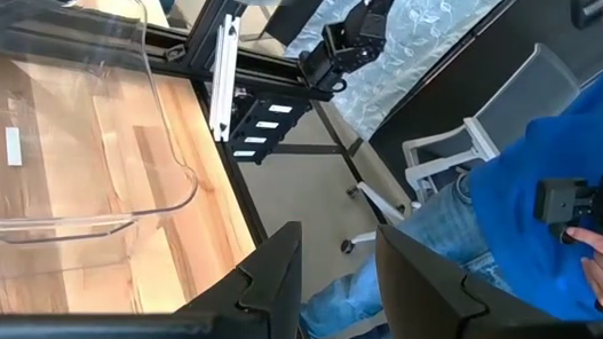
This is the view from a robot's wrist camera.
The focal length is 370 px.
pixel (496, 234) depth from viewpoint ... 26.1 inches
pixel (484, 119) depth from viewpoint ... 56.6 inches
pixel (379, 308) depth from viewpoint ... 40.5 inches
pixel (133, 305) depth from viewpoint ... 12.1 inches
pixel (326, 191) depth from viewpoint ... 78.2 inches
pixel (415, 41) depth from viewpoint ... 82.7 inches
